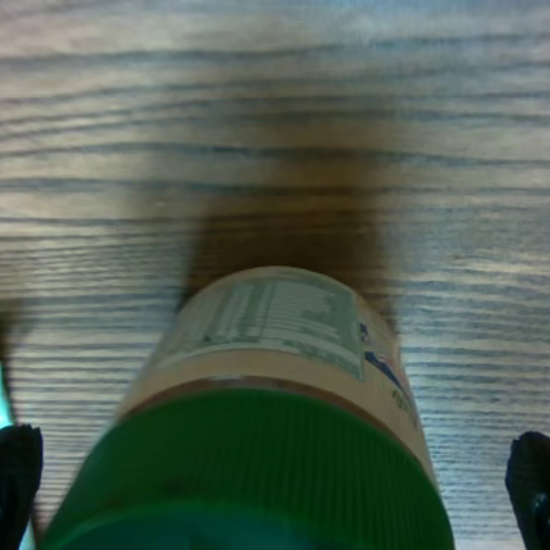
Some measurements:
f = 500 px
Input: I want to know how far the green cap is from the camera.
A) 63 mm
B) 114 mm
Output: A)
Input: Looking at the image, how far left or right of the fingertips is the green cap (mm)?
Output: 4 mm to the left
